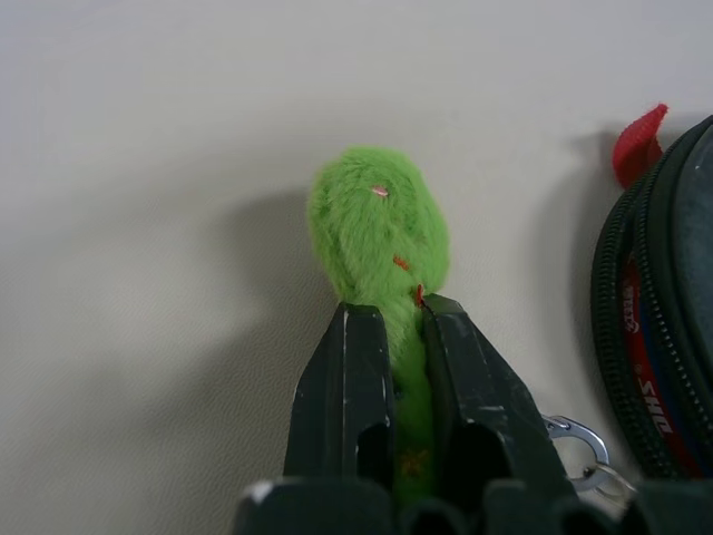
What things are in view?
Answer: A fuzzy green item, dark gripper jaws, a dark zippered case with a red tab, and a metal clip lie in view over a pale surface.
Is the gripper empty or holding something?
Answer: holding something
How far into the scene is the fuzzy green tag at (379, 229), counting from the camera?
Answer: 0.095 meters
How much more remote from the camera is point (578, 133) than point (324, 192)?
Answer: 0.057 meters
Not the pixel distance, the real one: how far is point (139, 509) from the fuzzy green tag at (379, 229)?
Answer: 0.074 meters
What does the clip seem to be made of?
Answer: It seems to be made of metal.
